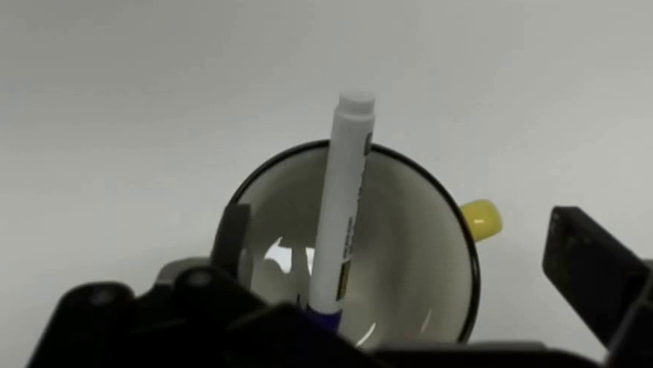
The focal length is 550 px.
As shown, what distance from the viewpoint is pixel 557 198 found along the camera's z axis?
1.038 feet

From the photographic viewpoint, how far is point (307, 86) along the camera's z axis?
30.7 cm

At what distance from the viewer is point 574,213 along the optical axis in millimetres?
154

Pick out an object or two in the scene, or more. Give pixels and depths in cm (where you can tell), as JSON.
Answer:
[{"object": "cup", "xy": [427, 225]}, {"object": "white marker", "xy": [341, 210], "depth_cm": 15.3}]

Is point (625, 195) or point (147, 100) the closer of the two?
point (147, 100)

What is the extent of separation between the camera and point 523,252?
0.303 m

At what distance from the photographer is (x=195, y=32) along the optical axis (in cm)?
30.4

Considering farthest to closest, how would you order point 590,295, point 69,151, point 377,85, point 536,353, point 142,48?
point 377,85, point 142,48, point 69,151, point 590,295, point 536,353

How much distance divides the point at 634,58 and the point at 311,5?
20.8cm

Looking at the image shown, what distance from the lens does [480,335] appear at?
11.27 inches

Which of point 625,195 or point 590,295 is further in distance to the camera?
point 625,195

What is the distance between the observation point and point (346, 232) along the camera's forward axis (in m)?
0.159

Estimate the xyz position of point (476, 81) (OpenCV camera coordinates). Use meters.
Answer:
(0.089, -0.061, 0.329)

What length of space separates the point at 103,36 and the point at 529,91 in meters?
0.249

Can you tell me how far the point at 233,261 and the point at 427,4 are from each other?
0.263 m

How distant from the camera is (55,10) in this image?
0.292 m

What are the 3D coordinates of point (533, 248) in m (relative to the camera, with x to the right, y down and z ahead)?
(0.111, 0.035, 0.305)

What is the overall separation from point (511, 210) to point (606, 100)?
0.331 feet
